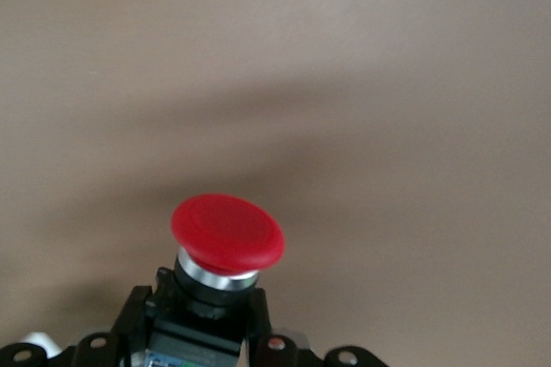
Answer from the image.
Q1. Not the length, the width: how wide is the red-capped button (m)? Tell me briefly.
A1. A grasp on the red-capped button requires a jaw opening of about 0.038 meters.

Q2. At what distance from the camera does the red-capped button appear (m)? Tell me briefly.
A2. The red-capped button has a depth from the camera of 0.138 meters.

